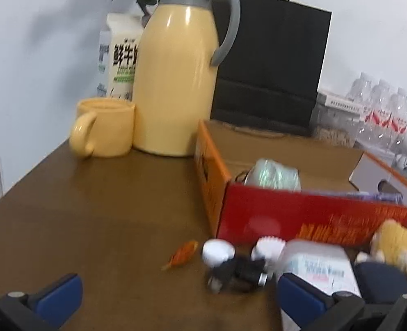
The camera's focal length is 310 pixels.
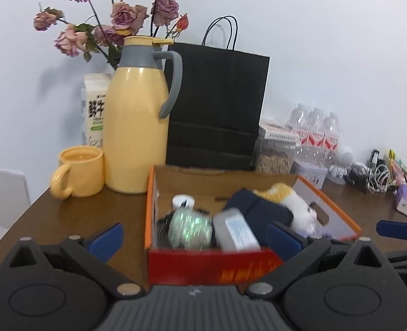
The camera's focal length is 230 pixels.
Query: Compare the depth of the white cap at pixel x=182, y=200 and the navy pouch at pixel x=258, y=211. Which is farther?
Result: The white cap
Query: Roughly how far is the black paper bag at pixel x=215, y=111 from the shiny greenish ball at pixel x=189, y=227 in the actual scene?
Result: ~0.339 m
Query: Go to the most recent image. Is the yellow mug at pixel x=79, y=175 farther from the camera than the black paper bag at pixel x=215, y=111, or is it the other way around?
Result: The black paper bag
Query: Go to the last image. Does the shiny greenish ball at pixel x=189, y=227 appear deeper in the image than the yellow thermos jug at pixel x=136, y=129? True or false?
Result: False
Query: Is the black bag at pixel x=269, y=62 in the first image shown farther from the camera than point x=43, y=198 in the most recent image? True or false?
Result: True
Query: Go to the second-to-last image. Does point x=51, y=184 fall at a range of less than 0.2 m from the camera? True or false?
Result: False
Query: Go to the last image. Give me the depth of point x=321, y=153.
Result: ~0.666 m
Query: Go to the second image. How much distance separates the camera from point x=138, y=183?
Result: ~0.443 m
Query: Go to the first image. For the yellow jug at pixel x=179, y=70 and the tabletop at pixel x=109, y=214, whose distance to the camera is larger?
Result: The yellow jug
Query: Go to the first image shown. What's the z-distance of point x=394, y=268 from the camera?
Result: ~0.263 m
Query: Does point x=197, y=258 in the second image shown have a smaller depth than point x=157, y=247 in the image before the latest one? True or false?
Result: True
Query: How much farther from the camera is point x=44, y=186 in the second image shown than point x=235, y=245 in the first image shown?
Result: 0.415 m
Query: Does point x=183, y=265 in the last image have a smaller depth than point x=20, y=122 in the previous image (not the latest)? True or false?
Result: True
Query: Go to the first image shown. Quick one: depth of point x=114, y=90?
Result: ~0.553 m
